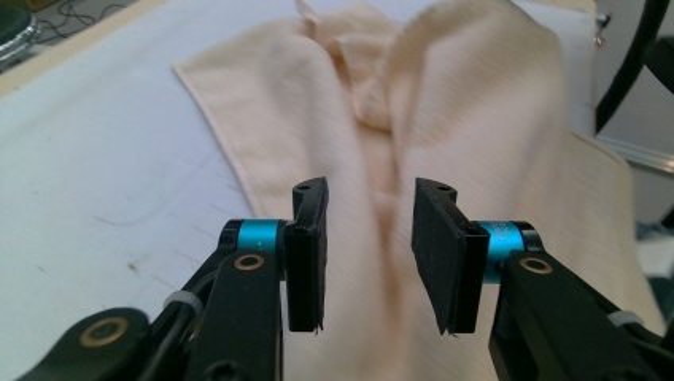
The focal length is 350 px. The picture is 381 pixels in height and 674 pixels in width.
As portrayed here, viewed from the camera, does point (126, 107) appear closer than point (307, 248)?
No

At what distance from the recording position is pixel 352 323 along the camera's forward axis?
7.21 inches

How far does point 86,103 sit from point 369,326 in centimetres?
32.1

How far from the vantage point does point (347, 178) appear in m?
0.230

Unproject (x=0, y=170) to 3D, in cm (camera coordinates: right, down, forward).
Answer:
(-26.0, -1.6, 26.5)

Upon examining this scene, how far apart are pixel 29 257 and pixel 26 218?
36 millimetres

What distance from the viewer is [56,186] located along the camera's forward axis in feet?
0.838

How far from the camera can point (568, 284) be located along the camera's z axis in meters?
0.064

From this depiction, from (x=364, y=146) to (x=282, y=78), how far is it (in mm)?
112

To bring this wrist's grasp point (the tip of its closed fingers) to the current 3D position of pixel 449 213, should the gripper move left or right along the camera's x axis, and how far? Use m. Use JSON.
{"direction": "right", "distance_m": 0.018}

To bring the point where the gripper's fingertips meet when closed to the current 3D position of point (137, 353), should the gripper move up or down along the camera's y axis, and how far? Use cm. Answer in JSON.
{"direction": "down", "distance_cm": 1.7}

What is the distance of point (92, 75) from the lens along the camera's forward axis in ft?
1.137

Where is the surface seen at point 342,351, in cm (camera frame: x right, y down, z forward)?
(0.3, 8.4, 18.0)

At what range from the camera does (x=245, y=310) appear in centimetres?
5.8

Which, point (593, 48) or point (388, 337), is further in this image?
point (593, 48)

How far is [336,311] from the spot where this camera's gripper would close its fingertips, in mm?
92

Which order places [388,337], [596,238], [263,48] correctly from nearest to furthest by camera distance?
[388,337] → [596,238] → [263,48]

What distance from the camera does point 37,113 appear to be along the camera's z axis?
30.8 cm

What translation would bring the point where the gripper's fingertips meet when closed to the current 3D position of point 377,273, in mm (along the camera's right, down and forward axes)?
(13, 40, 81)

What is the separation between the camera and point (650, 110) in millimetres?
1150

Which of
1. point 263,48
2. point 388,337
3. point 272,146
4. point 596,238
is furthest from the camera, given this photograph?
point 263,48

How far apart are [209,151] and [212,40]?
0.605 feet

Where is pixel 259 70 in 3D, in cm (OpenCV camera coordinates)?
(-7.8, -12.1, 34.5)

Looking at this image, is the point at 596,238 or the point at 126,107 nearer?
the point at 596,238

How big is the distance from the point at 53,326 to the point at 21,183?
0.428ft

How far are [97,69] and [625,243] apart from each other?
0.484 meters

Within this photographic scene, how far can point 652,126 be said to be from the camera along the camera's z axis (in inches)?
46.25
